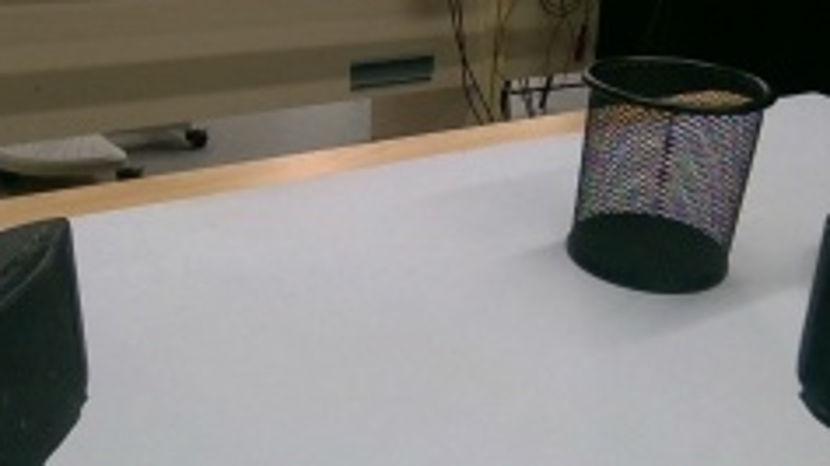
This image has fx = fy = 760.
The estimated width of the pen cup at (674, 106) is 7.3 centimetres.
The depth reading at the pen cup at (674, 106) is 33.2 centimetres.
